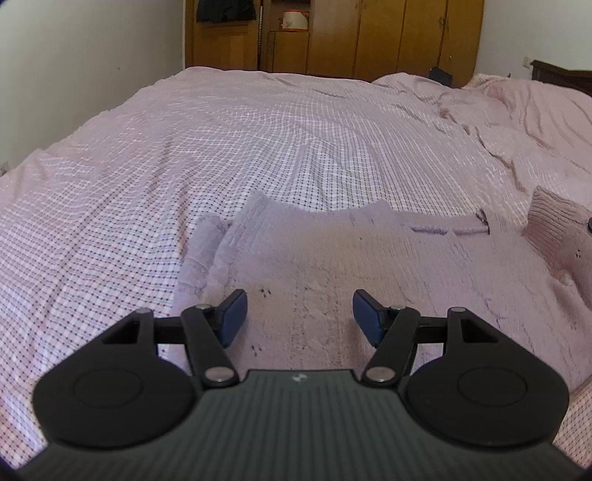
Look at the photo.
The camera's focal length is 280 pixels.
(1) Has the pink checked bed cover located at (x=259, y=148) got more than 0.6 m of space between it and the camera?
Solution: no
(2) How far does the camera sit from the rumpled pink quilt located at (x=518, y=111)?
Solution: 0.813 m
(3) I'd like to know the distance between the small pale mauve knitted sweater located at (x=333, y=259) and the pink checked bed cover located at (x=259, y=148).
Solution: 0.256 m
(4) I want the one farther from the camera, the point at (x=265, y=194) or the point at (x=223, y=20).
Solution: the point at (x=223, y=20)
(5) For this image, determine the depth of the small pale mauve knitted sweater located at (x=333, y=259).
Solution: 0.229 m
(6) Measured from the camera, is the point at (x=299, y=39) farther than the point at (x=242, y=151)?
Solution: yes
